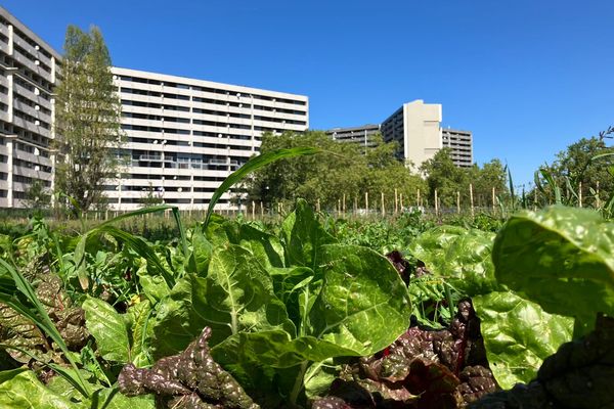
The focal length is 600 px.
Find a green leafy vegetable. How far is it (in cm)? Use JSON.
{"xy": [518, 335], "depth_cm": 91.2}
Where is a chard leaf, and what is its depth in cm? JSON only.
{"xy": [274, 350], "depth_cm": 77.4}
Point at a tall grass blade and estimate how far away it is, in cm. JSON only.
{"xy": [253, 168], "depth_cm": 93.5}
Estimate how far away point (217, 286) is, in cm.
84.0
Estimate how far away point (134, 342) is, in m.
1.137
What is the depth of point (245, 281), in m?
0.837
